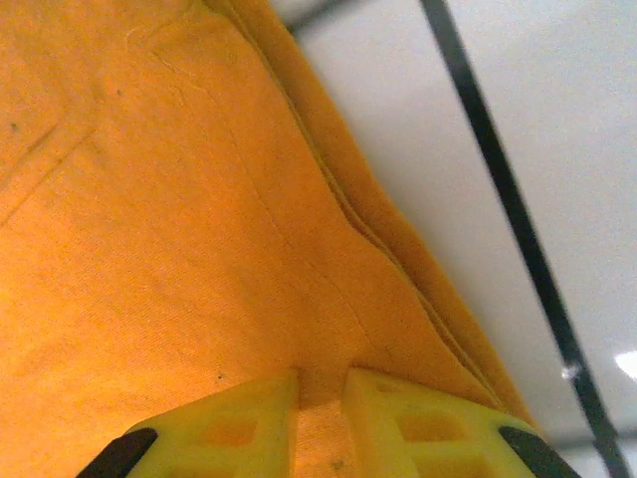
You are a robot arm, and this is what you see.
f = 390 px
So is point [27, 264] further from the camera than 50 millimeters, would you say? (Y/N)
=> Y
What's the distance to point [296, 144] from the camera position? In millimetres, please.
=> 79
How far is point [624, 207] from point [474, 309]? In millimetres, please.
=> 31
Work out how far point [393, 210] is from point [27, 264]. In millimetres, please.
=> 97
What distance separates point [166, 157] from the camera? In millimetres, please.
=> 88
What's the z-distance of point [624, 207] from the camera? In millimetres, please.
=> 68
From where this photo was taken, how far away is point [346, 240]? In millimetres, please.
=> 81
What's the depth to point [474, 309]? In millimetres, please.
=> 80
